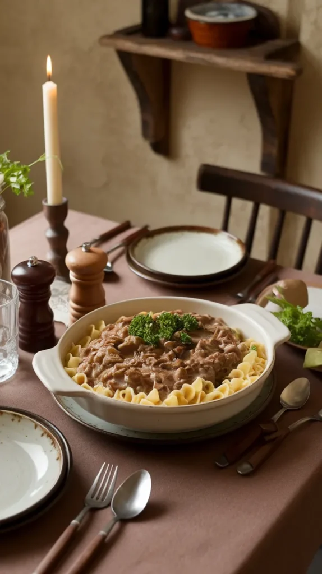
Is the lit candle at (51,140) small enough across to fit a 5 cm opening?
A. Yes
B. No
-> A. Yes
